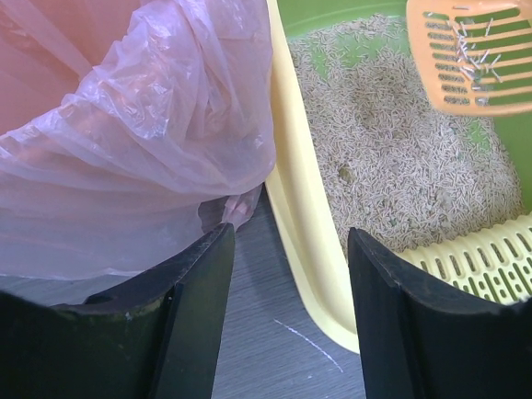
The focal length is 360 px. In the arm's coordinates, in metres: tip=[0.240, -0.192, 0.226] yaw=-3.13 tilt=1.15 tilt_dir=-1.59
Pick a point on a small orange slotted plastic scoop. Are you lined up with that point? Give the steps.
Small orange slotted plastic scoop: pixel (500, 36)
Going straight down, the gripper lands at: (276, 265)
Offset right in the image ≈ 0.150 m
Offset up in the image ≈ 0.151 m
Image right, in the arm's axes = (cos(yaw), sin(yaw)) = (cos(-3.13), sin(-3.13)) = (-1.000, -0.012)
Image up, in the arm's axes = (-sin(yaw), cos(yaw)) = (0.012, -1.000)
Move = offset right × image right + offset up × image up = 0.150 × (-1.000, -0.012) + 0.151 × (0.012, -1.000) = (-0.148, -0.153) m
Goal = tip + move = (0.240, -0.192) + (-0.148, -0.153) = (0.092, -0.345) m
Length of the move = √((-0.148)² + (-0.153)²) = 0.213 m
Lined up (within 0.02 m)? 0.213 ≥ 0.02, so no
